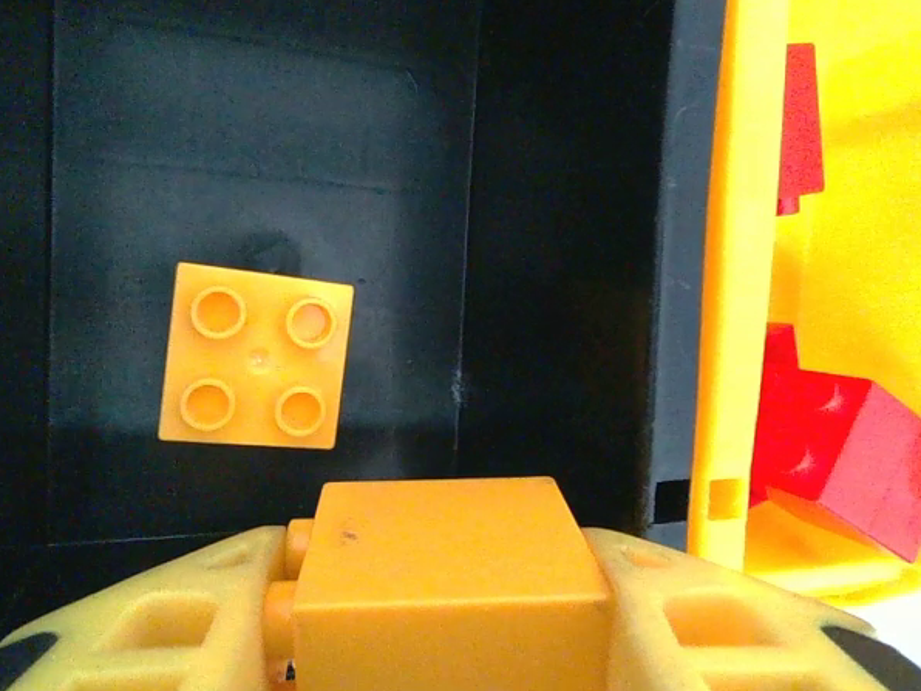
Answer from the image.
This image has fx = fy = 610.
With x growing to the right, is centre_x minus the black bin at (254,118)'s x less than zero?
no
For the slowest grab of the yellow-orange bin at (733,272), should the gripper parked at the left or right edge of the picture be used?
left
